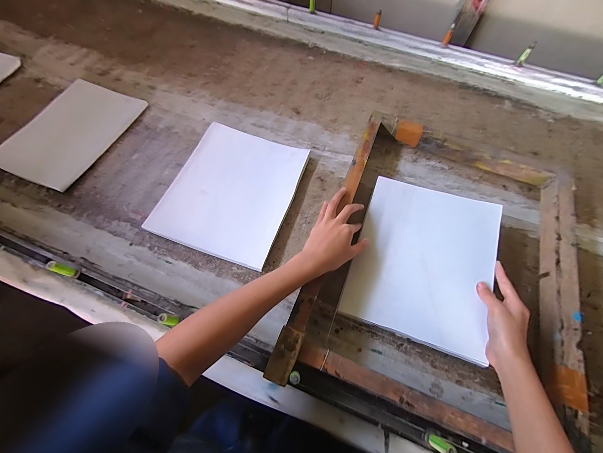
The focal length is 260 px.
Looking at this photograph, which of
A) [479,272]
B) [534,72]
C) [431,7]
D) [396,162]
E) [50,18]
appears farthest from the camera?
[431,7]

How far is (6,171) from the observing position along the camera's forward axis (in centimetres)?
51.8

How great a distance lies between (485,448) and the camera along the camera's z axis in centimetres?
32.5

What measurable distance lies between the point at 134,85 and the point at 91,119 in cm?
13.7

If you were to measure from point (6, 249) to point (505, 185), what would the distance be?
36.44 inches

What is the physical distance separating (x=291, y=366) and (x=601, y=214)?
2.211ft

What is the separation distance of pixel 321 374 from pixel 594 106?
0.923 meters

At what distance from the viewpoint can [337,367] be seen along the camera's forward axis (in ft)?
1.137

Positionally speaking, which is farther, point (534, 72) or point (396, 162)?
point (534, 72)

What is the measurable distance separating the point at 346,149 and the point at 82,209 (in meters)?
0.542

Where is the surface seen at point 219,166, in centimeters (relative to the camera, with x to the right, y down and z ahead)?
(-16.4, -12.0, 51.5)

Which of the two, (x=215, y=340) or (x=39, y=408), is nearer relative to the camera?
(x=39, y=408)

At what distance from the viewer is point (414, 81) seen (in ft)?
2.187

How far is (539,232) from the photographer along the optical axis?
47.9 cm

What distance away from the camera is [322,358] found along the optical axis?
13.83 inches

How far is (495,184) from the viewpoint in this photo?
538 millimetres

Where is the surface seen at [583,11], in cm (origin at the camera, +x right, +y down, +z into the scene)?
(90.8, -68.9, 82.6)

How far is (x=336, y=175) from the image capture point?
540 millimetres

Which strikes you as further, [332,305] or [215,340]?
[332,305]

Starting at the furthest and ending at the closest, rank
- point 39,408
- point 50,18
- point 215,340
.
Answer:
point 50,18, point 215,340, point 39,408

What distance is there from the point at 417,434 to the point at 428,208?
33.8 centimetres

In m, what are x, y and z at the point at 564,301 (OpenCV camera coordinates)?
(0.400, 0.115, 0.391)

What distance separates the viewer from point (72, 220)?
0.486 m
